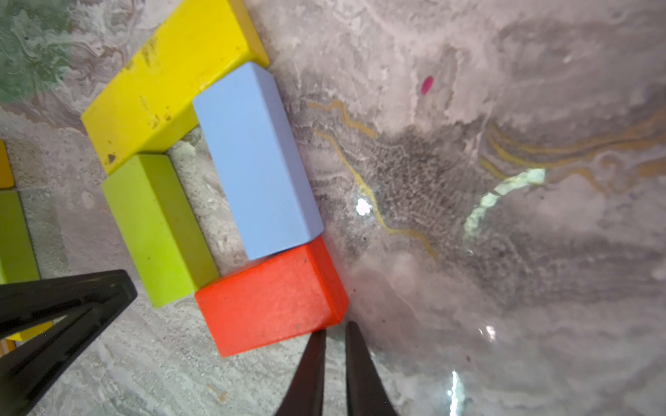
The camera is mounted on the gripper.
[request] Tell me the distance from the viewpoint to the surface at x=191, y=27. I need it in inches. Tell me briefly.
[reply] Its depth is about 3.3 in.
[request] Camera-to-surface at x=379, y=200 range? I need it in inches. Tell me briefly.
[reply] It's 3.4 in away.
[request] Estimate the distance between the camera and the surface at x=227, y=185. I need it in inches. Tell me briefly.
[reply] Roughly 3.4 in.
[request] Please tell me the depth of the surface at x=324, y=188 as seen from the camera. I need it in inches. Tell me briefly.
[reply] The surface at x=324, y=188 sits about 3.6 in away.
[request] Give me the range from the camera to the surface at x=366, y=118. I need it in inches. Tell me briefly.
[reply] Close to 3.3 in.
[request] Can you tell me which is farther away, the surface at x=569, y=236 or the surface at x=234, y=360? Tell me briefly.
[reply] the surface at x=234, y=360
